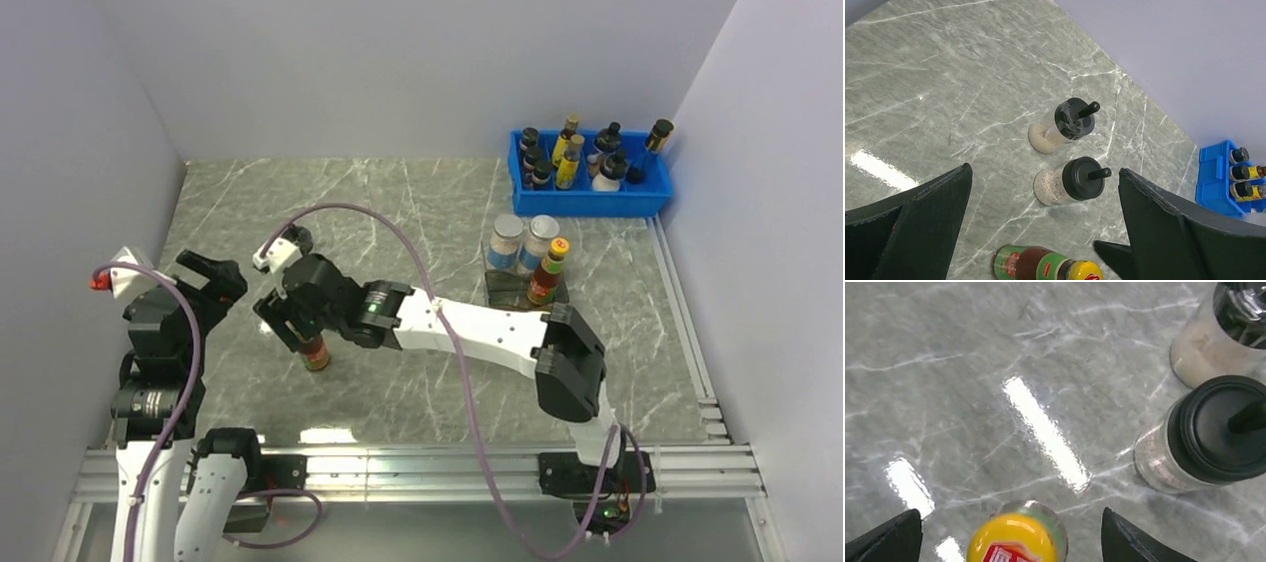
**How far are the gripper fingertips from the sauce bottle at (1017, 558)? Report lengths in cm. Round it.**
2 cm.

